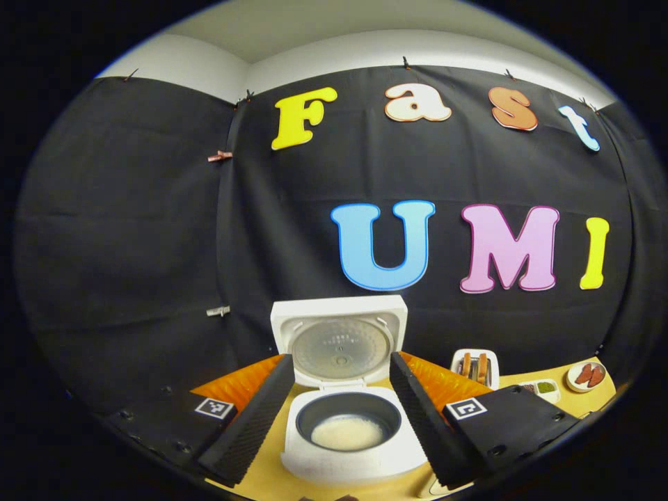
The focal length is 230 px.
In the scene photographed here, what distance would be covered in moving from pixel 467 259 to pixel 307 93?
98.6 centimetres

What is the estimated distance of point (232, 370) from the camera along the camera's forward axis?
31.19 inches

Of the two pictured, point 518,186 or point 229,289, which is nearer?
point 518,186

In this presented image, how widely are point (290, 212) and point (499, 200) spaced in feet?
2.348

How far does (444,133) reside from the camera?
1.901 feet

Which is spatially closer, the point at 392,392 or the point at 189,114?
the point at 392,392

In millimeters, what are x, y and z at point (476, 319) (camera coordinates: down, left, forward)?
(241, -443, 560)

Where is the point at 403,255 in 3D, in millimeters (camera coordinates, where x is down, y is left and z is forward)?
(15, -212, 652)

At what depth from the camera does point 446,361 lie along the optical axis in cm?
58.4

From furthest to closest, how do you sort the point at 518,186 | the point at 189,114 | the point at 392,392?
1. the point at 189,114
2. the point at 518,186
3. the point at 392,392

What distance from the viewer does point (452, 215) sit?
1.960 feet

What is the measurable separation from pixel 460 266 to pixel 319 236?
0.472 meters

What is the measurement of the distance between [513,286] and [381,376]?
19.62 inches

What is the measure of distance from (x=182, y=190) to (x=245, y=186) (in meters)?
0.265

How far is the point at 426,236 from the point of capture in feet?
2.059

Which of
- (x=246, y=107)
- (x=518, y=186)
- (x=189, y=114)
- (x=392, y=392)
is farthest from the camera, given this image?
(x=246, y=107)

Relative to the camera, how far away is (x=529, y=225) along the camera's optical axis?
0.486m

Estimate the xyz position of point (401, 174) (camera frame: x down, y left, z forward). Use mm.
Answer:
(-277, -212, 648)

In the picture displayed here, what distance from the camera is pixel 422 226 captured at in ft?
2.072

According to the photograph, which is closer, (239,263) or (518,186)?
(518,186)

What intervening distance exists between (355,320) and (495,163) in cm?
67.9

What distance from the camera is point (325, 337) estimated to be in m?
0.379

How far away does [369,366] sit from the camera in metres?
0.402
